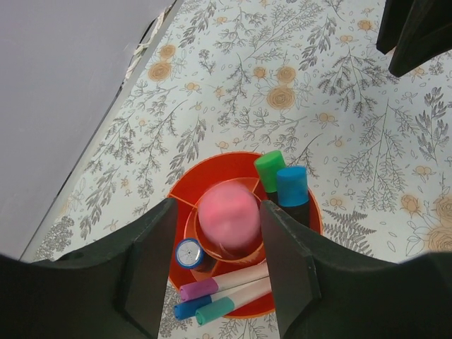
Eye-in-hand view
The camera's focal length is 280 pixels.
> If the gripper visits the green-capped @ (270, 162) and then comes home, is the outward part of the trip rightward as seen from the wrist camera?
yes
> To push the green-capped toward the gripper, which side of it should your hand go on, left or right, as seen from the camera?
right
